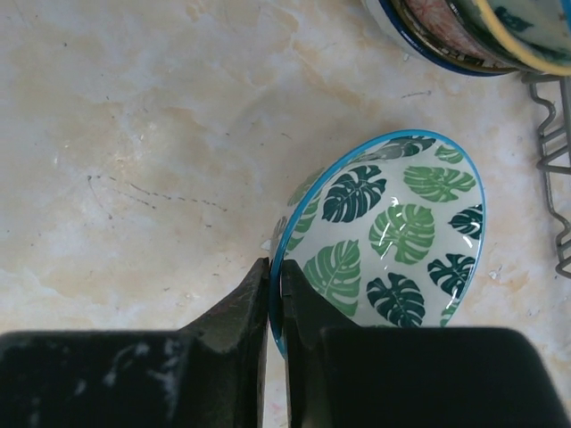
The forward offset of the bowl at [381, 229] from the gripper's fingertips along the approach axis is 3 centimetres.
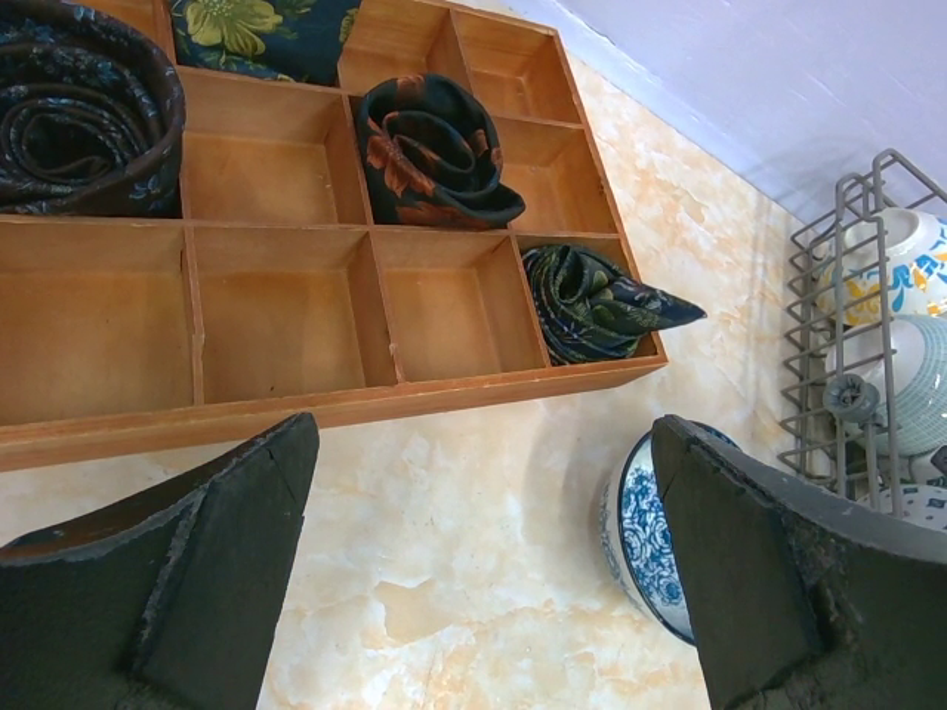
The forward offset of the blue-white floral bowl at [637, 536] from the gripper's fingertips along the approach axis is 6 centimetres.
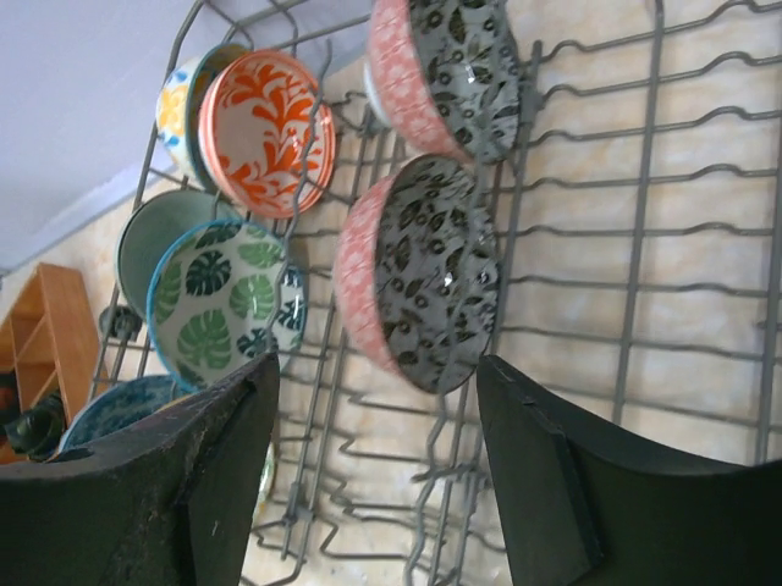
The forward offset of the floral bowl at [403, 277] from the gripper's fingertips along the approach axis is 11 centimetres.
